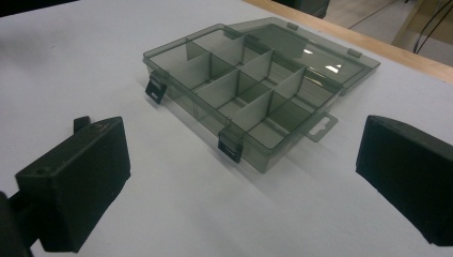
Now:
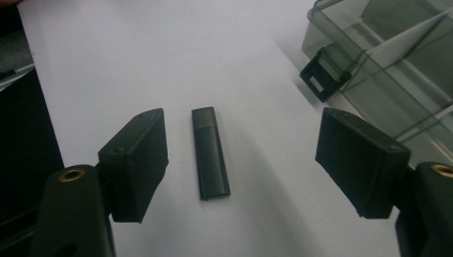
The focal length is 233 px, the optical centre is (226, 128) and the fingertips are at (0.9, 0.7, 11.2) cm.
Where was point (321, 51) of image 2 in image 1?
[150, 76]
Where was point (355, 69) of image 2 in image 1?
[165, 81]
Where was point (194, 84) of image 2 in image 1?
[79, 107]
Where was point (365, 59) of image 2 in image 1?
[168, 76]
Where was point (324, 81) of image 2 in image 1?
[156, 93]
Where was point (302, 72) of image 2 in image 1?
[146, 90]
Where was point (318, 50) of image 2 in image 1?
[150, 76]
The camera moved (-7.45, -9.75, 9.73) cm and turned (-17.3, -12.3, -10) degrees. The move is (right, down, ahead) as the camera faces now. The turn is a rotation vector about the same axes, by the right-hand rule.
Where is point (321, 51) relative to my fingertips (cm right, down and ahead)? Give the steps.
Same point in image 1: (150, 76)
Lens distortion: small
With the camera's turn undone = (150, 76) rotated by (17.3, 12.3, 10) degrees = (214, -11)
Disparity in x = 214 - 321 = -107 px
Pixels from centre = 214 - 226 = -12 px
Depth = (focal length * move right - pixels from centre * move ahead) / disparity = (233 * (-7.45) - (-12) * 9.73) / (-107) = (-1735.85 - (-116.76)) / (-107) = -1619.09 / (-107) = 15.1 cm
Right of the camera = (x - centre x) * depth / focal length = (321 - 226) * 15.1 / 233 = 6.2 cm
Down from the camera = (y - centre y) * depth / focal length = (51 - 128) * 15.1 / 233 = -5.0 cm
Offset = (right, down, depth) - fingertips = (6.2, -5.0, 15.1) - (0.9, 0.7, 11.2) = (5.3, -5.7, 3.9) cm
Between the fingers? no
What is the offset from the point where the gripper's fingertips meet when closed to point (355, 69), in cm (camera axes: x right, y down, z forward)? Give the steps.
Same point in image 1: (165, 81)
Lens distortion: small
With the camera's turn undone = (165, 81) rotated by (17.3, 12.3, 10) degrees = (229, -3)
Disparity in x = 229 - 355 = -126 px
Pixels from centre = 229 - 226 = 3 px
Depth = (focal length * move right - pixels from centre * move ahead) / disparity = (233 * (-7.45) - 3 * 9.73) / (-126) = (-1735.85 - 29.19) / (-126) = -1765.04 / (-126) = 14.0 cm
Right of the camera = (x - centre x) * depth / focal length = (355 - 226) * 14.0 / 233 = 7.8 cm
Down from the camera = (y - centre y) * depth / focal length = (69 - 128) * 14.0 / 233 = -3.5 cm
Offset = (right, down, depth) - fingertips = (7.8, -3.5, 14.0) - (0.9, 0.7, 11.2) = (6.9, -4.2, 2.8) cm
Between the fingers? no
